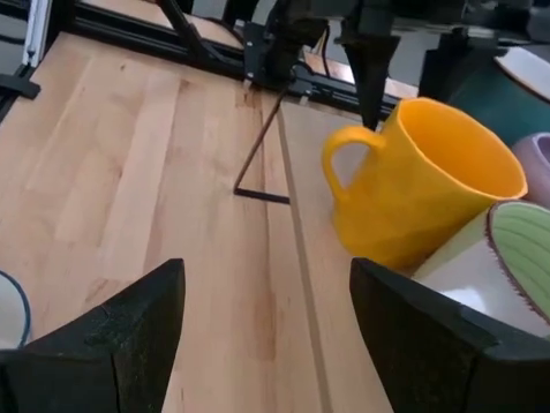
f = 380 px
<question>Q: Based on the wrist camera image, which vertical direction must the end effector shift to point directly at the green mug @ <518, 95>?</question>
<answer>Up</answer>
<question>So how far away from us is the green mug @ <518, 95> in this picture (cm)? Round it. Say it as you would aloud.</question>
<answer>Twenty-eight centimetres</answer>
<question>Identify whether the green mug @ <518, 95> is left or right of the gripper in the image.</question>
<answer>Right</answer>
